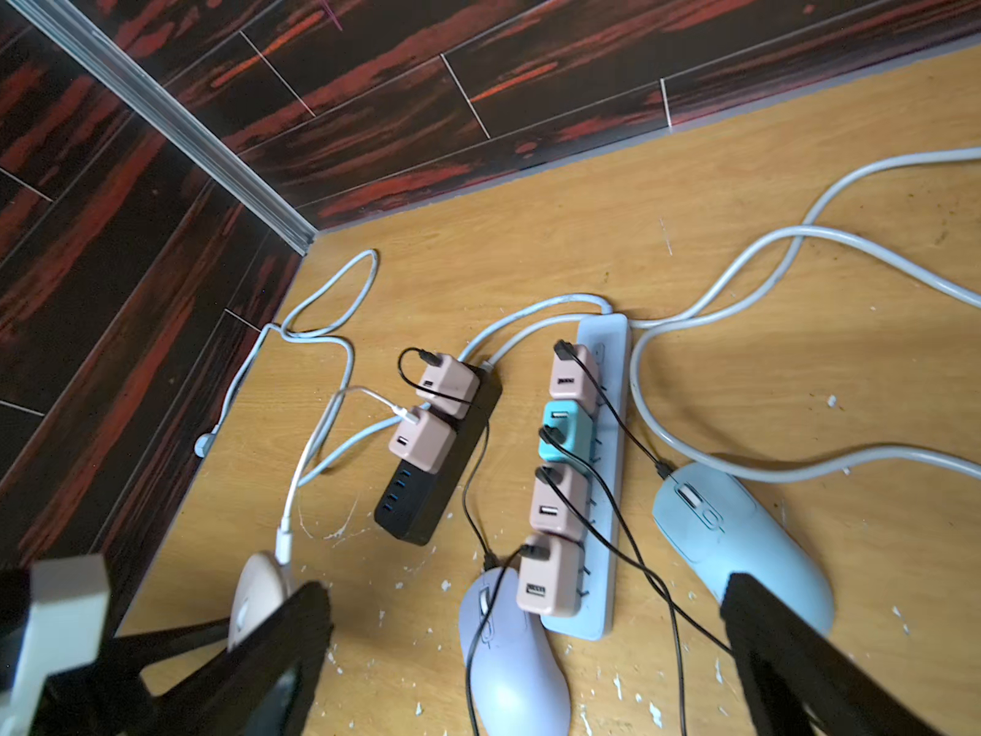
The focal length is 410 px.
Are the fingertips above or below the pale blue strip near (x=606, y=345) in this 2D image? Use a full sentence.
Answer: In the 2D image, the fingertips are below the pale blue strip near (x=606, y=345).
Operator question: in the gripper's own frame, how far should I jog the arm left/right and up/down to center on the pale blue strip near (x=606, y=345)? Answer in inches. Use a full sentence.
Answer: To center the pale blue strip near (x=606, y=345) on the tool axis, the gripper moves 2.7 inches right and 2.1 inches down.
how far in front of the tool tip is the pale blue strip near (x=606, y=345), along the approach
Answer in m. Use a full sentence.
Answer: The approach depth from the fingertips to the pale blue strip near (x=606, y=345) is about 0.259 meters.
